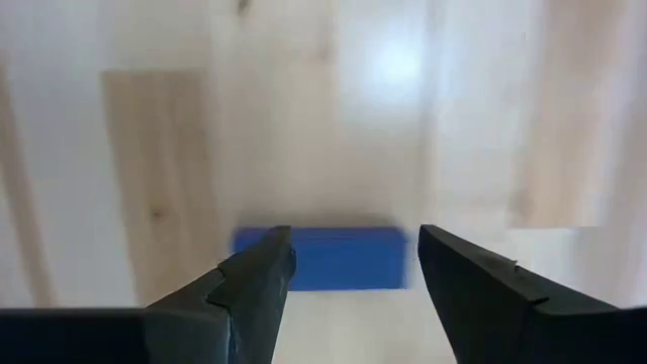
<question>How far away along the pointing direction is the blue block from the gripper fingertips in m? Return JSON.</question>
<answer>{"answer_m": 0.025}</answer>
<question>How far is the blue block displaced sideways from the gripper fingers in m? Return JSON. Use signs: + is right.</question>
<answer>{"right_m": -0.002}</answer>
